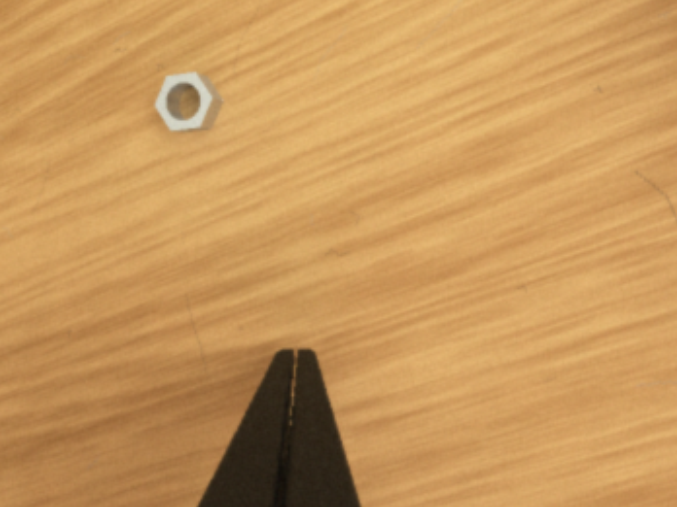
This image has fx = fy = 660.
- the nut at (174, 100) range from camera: 15 cm.
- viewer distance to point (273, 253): 15 cm.
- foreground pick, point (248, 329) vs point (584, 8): Point (584, 8).
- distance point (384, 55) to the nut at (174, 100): 5 cm.
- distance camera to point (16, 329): 17 cm.
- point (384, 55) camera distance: 14 cm.
